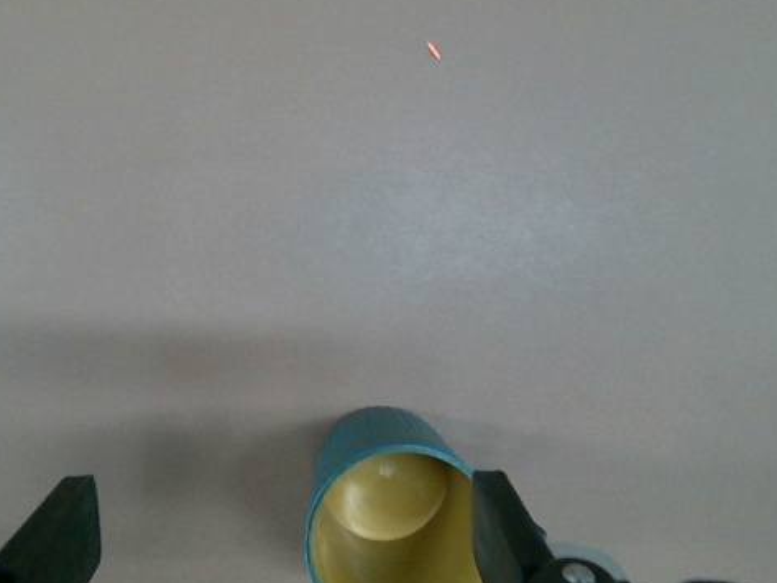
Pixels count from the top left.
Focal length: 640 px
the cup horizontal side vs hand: right
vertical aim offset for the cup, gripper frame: down: 0.103 m
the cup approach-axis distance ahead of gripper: 0.171 m
